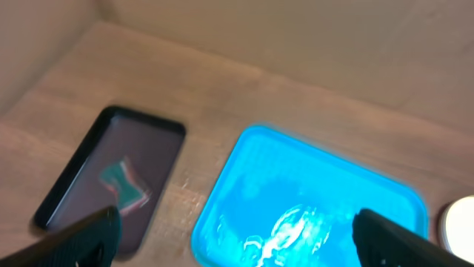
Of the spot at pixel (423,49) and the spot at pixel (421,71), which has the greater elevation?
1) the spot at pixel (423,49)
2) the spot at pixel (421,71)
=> 1
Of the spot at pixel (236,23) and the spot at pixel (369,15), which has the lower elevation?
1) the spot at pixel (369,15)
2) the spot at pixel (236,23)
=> 2
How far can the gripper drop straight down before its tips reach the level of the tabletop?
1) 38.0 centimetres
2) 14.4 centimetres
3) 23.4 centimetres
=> 1
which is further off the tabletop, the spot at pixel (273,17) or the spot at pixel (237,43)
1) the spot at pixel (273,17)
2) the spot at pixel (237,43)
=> 1
